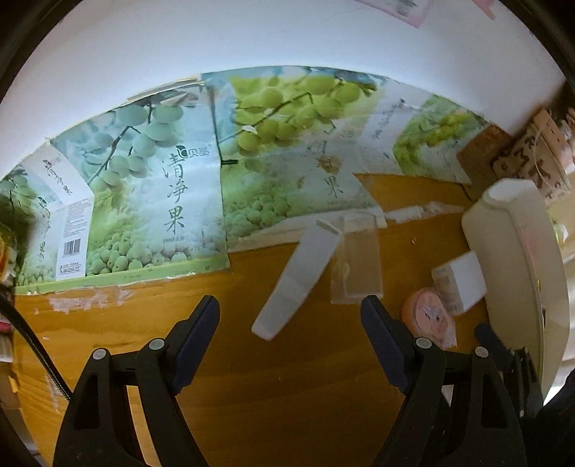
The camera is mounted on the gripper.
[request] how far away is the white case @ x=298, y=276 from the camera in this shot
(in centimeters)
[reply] 12.9 cm.
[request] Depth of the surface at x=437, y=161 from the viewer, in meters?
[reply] 0.261 m.
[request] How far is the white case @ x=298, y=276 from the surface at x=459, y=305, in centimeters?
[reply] 16.3 cm.
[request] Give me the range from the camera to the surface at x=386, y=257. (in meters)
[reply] 0.193 m.
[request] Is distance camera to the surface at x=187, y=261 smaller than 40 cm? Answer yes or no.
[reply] Yes.
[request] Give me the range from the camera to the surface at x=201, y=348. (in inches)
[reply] 3.4 in.
